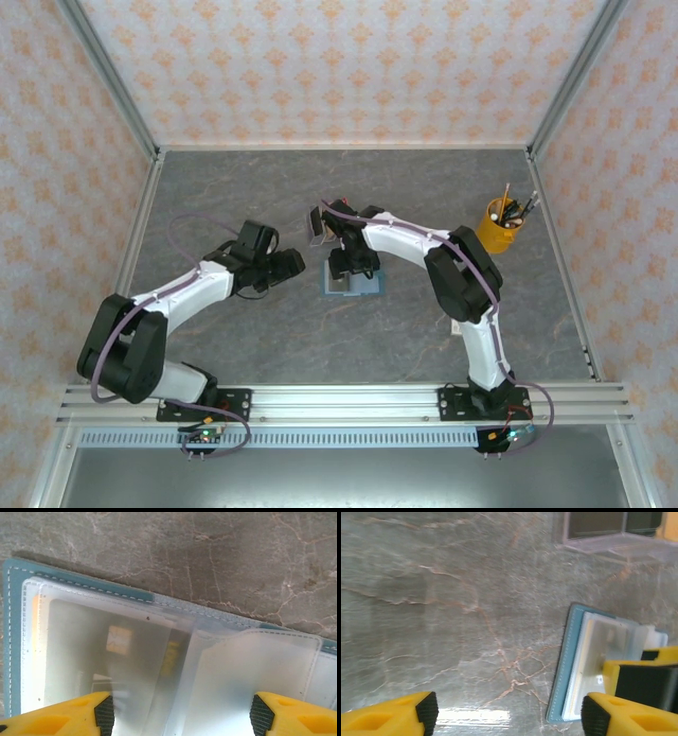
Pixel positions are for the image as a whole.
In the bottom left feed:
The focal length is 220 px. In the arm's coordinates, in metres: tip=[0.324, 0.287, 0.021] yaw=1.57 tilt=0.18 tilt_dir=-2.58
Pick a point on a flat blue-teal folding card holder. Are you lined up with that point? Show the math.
Flat blue-teal folding card holder: at (11, 653)
Spot straight below the gripper: (183, 701)
Gap right in the image: about -0.073 m
Gap up in the image: about 0.020 m
Image right, in the arm's axes = (cos(yaw), sin(yaw)) = (cos(1.57), sin(1.57)) = (0.001, 1.000)
Image up, in the arm's axes = (-sin(yaw), cos(yaw)) = (-1.000, 0.001)
Move = gap right * image right + gap up * image up = -0.073 * (0.001, 1.000) + 0.020 * (-1.000, 0.001) = (-0.020, -0.073) m
Goal = tip + move = (0.324, 0.287) + (-0.020, -0.073) = (0.304, 0.214) m
Distance to move = sqrt((-0.020)^2 + (-0.073)^2) = 0.076 m
Lined up (within 0.02 m)? 0.076 >= 0.02, so no
